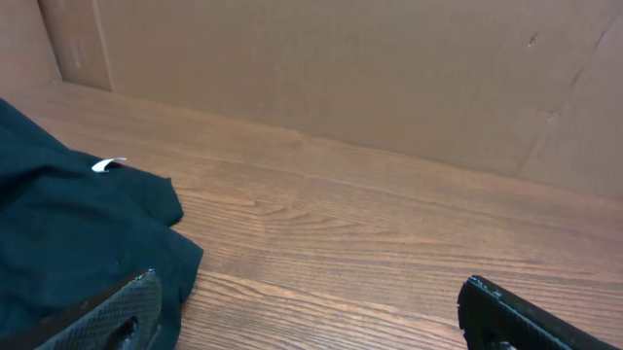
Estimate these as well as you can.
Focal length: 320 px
Operator: how far left-right is the black garment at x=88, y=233 relative to the hand
Tell me briefly.
Robot: Maybe 6.8 in to the left.
Operator: Camera distance of the black garment? Tell me briefly.
Robot: Close to 9.5 in.
